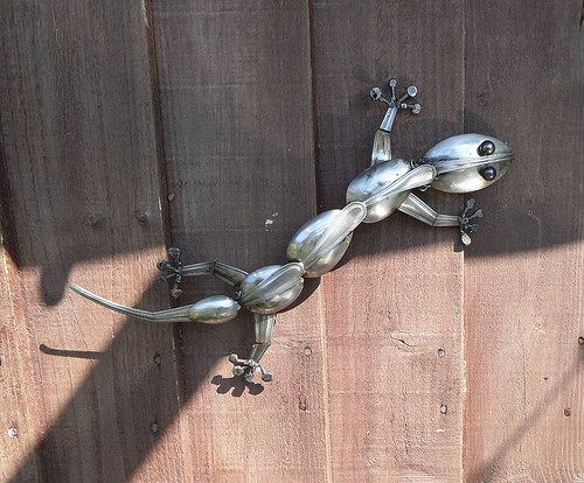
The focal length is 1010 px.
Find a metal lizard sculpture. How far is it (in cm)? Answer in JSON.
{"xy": [338, 230], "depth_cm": 78.8}
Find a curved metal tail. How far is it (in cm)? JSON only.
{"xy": [134, 312], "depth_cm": 80.1}
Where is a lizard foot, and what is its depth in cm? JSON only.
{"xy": [172, 271], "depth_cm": 82.1}
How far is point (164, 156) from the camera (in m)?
0.823
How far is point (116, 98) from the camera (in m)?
0.809
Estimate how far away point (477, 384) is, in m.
0.868
